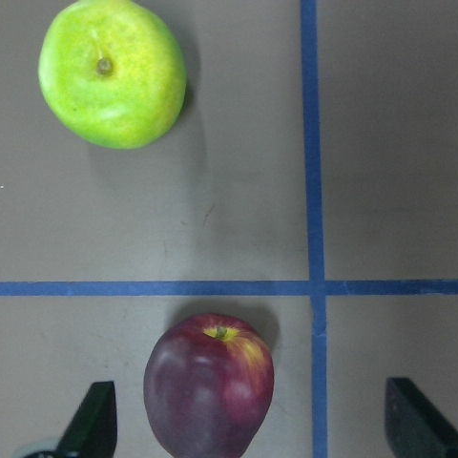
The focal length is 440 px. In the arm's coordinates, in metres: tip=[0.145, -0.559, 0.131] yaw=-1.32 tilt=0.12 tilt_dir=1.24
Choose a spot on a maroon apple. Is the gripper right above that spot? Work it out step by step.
Maroon apple: at (209, 372)
Spot straight below the gripper: (254, 305)
Gap right in the image ≈ -0.022 m
Gap up in the image ≈ -0.023 m
Image right, in the arm's axes = (cos(yaw), sin(yaw)) = (cos(-1.32), sin(-1.32)) = (0.248, -0.969)
Image up, in the arm's axes = (-sin(yaw), cos(yaw)) = (0.969, 0.248)
Move = gap right × image right + gap up × image up = -0.022 × (0.248, -0.969) + (-0.023) × (0.969, 0.248) = (-0.028, 0.016) m
New position = tip + move = (0.145, -0.559) + (-0.028, 0.016) = (0.117, -0.543) m
Distance to move = √((-0.028)² + 0.016²) = 0.032 m
Lined up (within 0.02 m)? 0.032 ≥ 0.02, so no
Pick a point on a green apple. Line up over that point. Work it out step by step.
Green apple: at (112, 66)
Spot straight below the gripper: (254, 305)
Gap right in the image ≈ -0.069 m
Gap up in the image ≈ 0.139 m
Image right, in the arm's axes = (cos(yaw), sin(yaw)) = (cos(-1.32), sin(-1.32)) = (0.248, -0.969)
Image up, in the arm's axes = (-sin(yaw), cos(yaw)) = (0.969, 0.248)
Move = gap right × image right + gap up × image up = -0.069 × (0.248, -0.969) + 0.139 × (0.969, 0.248) = (0.118, 0.101) m
New position = tip + move = (0.145, -0.559) + (0.118, 0.101) = (0.263, -0.458) m
Distance to move = √(0.118² + 0.101²) = 0.155 m
Lined up already (within 0.02 m)? 0.155 ≥ 0.02, so no
